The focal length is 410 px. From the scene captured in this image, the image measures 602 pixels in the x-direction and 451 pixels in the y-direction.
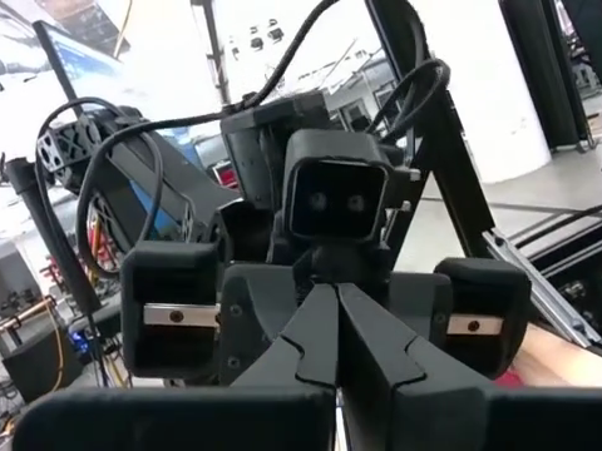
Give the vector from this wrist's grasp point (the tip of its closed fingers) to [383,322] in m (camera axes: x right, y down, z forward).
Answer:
(0.007, -0.001, -0.029)

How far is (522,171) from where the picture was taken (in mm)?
3663

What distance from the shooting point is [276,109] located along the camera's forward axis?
0.787ft

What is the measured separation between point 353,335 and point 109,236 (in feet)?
1.427

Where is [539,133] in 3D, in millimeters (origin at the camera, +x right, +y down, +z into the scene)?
(2100, -809, 3564)

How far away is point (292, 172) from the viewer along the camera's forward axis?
18.3 cm

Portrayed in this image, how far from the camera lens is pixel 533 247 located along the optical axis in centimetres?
58.4

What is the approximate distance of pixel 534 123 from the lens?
3512 millimetres

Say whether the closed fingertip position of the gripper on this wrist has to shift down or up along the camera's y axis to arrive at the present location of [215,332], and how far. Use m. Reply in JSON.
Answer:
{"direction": "down", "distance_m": 0.028}

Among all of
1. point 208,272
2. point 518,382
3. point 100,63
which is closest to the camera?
point 208,272

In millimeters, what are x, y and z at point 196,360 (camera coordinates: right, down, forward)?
(-48, 61, 183)

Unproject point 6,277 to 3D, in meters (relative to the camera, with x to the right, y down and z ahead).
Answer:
(-3.169, 0.563, 4.307)

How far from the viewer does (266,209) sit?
0.859 feet

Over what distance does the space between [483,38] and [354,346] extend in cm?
395.2

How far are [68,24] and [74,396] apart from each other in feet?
13.136

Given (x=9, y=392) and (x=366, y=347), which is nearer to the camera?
(x=366, y=347)

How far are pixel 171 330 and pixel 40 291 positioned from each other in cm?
523.4

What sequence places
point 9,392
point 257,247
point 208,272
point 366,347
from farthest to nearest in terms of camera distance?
point 9,392, point 257,247, point 208,272, point 366,347

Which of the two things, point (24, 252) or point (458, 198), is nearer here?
point (458, 198)

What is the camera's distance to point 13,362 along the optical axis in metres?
3.775

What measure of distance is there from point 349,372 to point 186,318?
0.363ft

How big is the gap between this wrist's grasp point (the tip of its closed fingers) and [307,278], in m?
0.081

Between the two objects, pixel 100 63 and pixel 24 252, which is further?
pixel 24 252

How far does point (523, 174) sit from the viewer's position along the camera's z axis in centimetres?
377.6

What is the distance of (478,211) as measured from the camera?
0.475 m

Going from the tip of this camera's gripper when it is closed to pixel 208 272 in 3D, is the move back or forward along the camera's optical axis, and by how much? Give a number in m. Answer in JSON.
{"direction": "forward", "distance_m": 0.066}

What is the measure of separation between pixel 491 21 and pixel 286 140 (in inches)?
150.27
